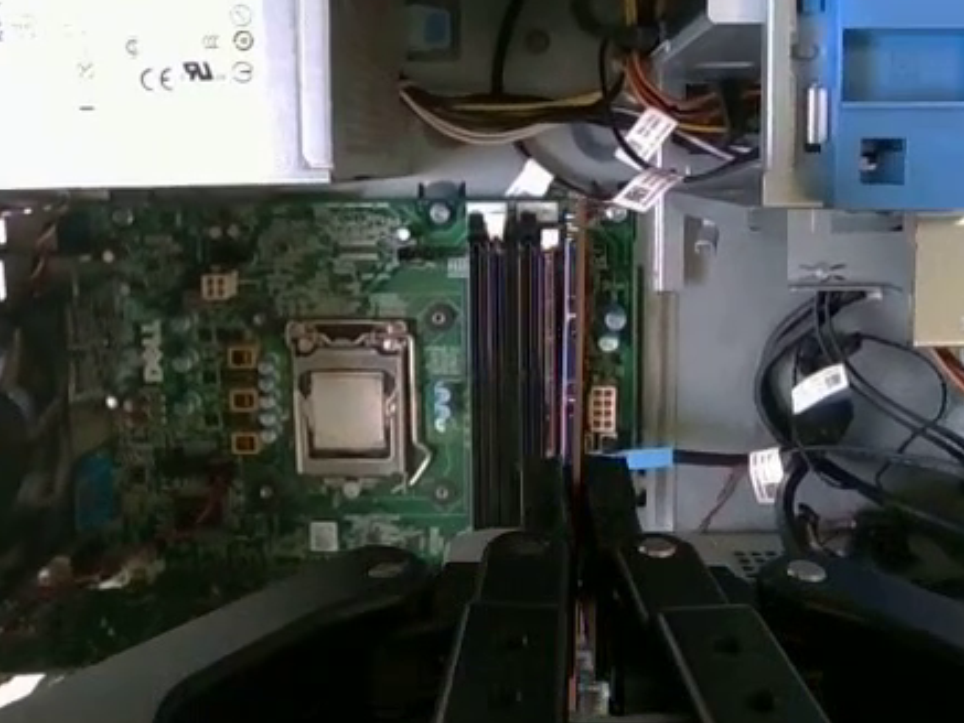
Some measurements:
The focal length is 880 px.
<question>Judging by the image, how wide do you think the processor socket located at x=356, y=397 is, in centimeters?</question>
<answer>~4.9 centimeters</answer>
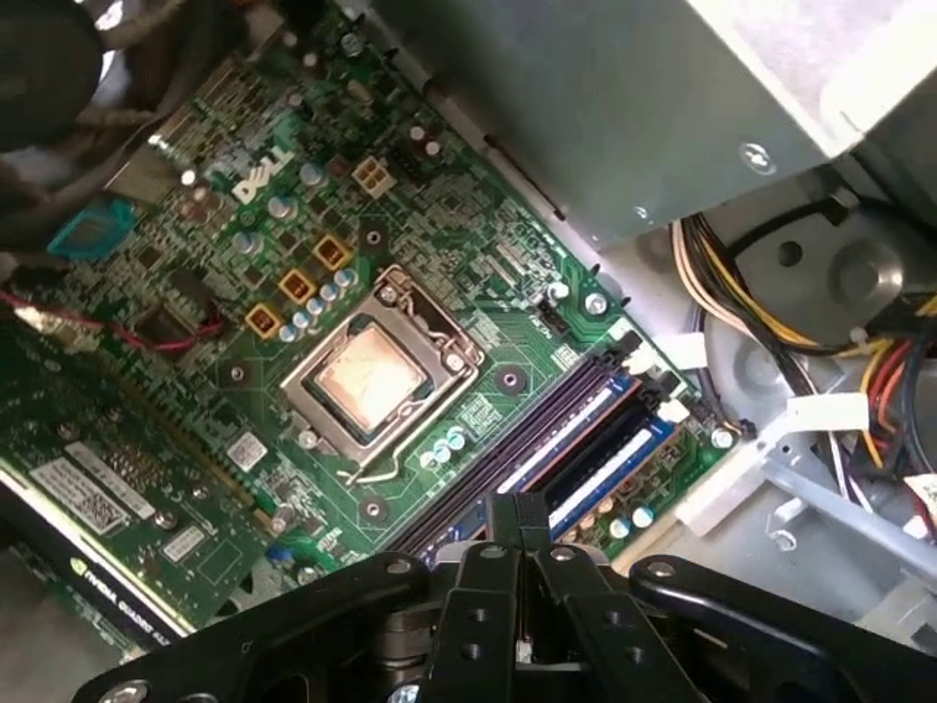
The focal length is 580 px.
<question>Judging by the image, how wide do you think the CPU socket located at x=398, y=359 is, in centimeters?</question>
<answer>~4.7 centimeters</answer>
